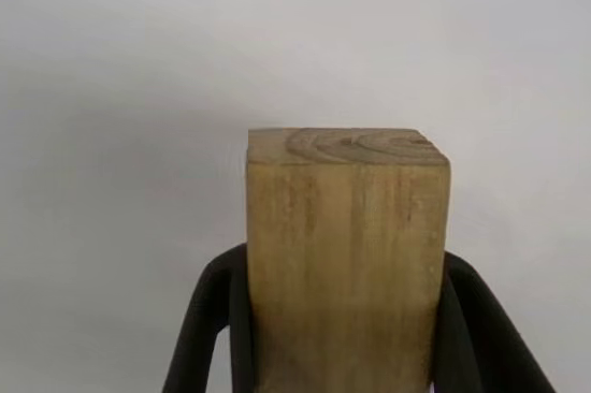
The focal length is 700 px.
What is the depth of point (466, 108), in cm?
18.6
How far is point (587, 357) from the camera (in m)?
0.219
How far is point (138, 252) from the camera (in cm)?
18.5
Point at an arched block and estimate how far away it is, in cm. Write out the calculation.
Position in the image: (346, 311)
Endpoints: (254, 315), (435, 315)
Apparent size = 435 − 254 = 181 px
Physical size ≈ 2.8 cm
Depth = focal length × physical size / apparent size = 700 × 2.8 / 181 = 10.8 cm
